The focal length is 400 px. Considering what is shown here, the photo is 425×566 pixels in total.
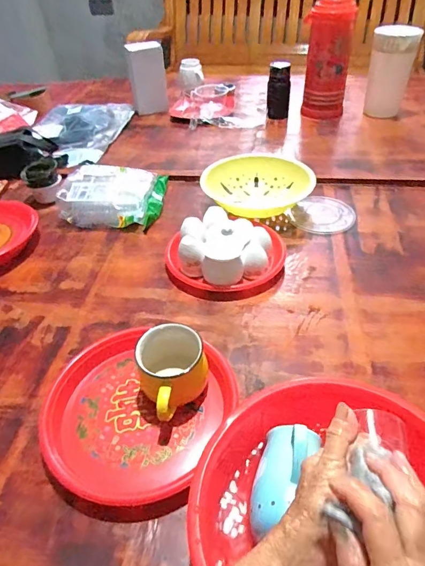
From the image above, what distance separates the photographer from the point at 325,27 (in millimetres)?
1152

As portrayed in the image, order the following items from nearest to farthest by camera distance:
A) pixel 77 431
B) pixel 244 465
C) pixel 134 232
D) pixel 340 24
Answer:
pixel 244 465
pixel 77 431
pixel 134 232
pixel 340 24

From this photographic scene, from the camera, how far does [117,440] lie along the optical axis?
523 mm

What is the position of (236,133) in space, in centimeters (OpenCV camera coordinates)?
(7.3, -44.8, 120.7)

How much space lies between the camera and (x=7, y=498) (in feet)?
1.579

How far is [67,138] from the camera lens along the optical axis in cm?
113.1

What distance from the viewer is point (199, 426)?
0.533m

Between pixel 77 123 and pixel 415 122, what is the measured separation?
0.991m

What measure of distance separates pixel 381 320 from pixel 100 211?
60.2cm

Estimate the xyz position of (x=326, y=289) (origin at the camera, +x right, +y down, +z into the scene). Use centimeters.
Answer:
(20.2, 1.1, 71.5)

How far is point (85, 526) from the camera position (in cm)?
45.1

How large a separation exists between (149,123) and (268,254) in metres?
0.799

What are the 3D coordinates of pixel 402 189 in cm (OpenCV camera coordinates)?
(43.9, -21.7, 93.0)

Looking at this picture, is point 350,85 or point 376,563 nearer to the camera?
point 376,563

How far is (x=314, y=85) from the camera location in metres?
1.241

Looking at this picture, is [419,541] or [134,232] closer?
[419,541]

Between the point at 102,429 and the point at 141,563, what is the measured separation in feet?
0.540

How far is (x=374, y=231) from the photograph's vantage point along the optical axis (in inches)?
32.73

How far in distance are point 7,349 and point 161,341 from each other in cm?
27.1

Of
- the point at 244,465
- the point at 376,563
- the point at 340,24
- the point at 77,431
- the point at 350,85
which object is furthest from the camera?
the point at 350,85

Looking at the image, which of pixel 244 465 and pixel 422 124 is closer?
pixel 244 465

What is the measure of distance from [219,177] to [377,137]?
0.505 metres

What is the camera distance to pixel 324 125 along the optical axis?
125.5 centimetres
